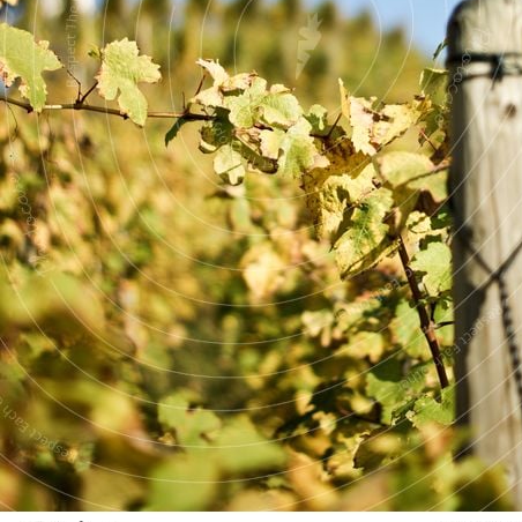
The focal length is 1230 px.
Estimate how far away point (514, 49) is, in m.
1.267
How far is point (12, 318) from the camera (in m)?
0.925
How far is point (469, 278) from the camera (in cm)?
127.3
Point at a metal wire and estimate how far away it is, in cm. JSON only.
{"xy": [513, 349], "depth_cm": 125.9}
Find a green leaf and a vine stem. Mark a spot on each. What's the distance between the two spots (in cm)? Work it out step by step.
Green leaf: at (365, 235), depth ~ 147.7 cm
Vine stem: at (423, 315), depth ~ 158.0 cm
Gap in the image plane ~ 14.1 cm
Depth gap = 158.0 - 147.7 = 10.3 cm
Straight-line distance = sqrt(gap in the image plane**2 + depth gap**2) = sqrt(14.1**2 + 10.3**2) = 17.5 cm
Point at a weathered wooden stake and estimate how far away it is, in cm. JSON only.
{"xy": [499, 240], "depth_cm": 126.4}
